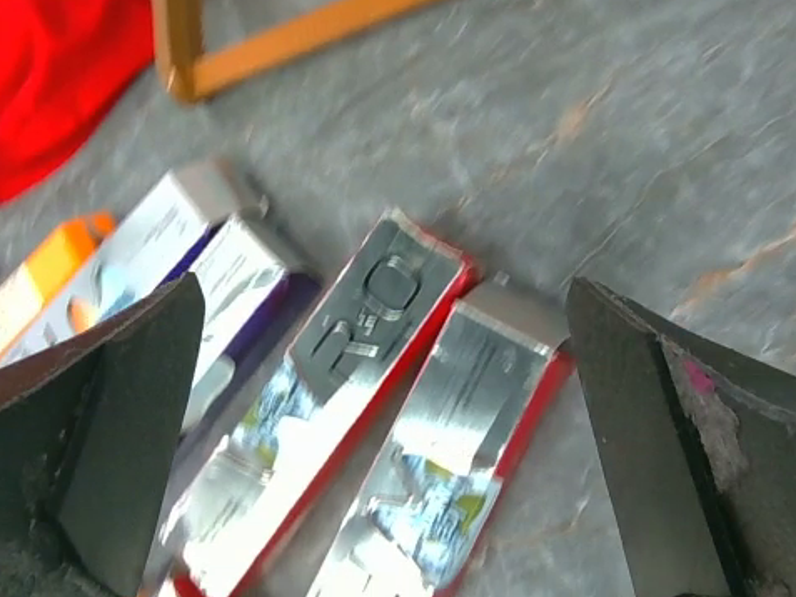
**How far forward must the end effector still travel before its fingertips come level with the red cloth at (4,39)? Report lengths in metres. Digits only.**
0.296

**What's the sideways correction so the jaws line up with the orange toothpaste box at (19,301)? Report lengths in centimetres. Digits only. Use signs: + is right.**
-22.1

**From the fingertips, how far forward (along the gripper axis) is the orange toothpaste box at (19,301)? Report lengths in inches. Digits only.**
5.0

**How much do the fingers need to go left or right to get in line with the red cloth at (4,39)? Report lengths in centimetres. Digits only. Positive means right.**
-26.4

